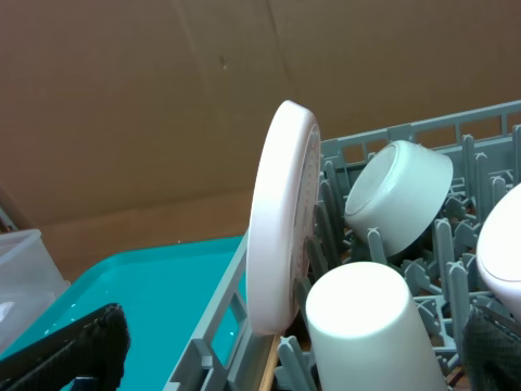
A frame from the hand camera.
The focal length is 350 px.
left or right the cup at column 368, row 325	right
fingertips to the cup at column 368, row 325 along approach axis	5.6cm
